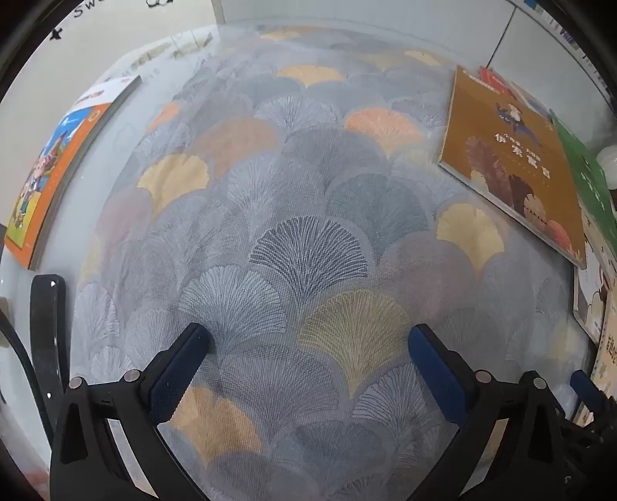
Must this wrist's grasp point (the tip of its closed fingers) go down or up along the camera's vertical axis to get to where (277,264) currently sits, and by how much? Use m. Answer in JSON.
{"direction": "up", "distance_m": 0.031}

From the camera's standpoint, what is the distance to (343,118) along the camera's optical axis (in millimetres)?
147

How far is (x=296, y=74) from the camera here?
160 mm

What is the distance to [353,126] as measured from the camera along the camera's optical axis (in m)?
0.145

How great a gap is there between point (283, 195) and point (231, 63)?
0.570 feet

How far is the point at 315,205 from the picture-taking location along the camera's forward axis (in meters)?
0.133

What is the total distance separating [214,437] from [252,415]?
0.113ft

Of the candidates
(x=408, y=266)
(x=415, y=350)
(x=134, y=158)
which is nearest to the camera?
(x=415, y=350)

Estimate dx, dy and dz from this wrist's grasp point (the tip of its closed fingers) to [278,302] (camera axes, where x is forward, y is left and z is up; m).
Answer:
(-0.007, 0.015, 0.011)

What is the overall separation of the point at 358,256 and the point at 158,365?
11.1cm

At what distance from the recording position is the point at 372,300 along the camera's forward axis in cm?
12.3

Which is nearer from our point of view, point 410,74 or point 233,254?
point 233,254

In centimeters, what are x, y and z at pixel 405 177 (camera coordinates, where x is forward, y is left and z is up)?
(13.7, -6.3, 5.1)

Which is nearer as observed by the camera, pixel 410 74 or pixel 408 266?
pixel 408 266

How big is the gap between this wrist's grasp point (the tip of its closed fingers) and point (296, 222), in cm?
5.4

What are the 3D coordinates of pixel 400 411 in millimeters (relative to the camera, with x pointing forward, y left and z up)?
(109, -55, -90)

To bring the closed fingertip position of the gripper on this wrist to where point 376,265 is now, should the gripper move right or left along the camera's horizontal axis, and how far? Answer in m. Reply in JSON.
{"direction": "right", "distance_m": 0.039}

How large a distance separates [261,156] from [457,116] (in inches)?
6.78

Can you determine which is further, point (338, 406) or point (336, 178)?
point (336, 178)

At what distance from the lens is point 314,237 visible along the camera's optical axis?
0.130m

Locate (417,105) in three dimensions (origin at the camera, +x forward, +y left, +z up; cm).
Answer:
(15.1, -9.3, 12.6)

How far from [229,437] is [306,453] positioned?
0.047 metres

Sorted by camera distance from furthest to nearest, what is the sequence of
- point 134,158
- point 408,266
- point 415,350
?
point 134,158 → point 408,266 → point 415,350

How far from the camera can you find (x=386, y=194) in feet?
0.440

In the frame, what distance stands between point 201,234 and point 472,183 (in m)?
0.189

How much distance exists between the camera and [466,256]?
12.6 centimetres

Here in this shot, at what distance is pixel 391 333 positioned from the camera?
11.9 centimetres
